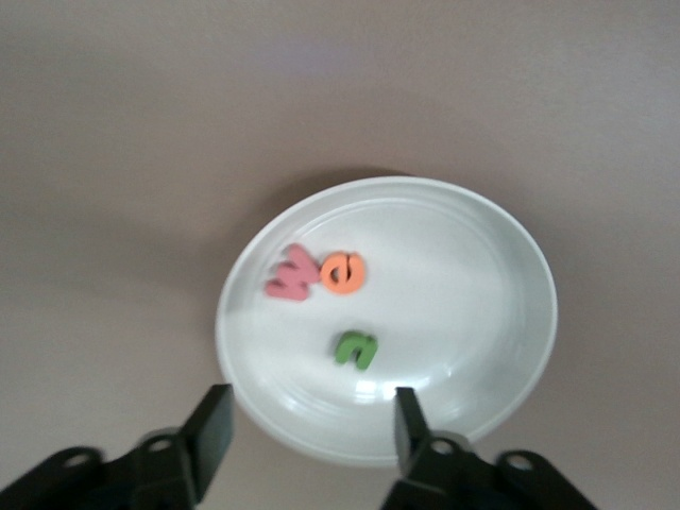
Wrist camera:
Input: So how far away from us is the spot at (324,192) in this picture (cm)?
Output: ~21.0 cm
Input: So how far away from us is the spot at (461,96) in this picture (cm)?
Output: ~21.3 cm
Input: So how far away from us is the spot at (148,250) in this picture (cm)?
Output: ~24.3 cm
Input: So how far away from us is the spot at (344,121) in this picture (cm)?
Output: ~21.7 cm
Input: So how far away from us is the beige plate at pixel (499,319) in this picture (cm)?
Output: ~25.7 cm
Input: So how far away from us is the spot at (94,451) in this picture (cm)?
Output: ~10.9 cm
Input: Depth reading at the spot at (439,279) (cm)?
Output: ~24.9 cm
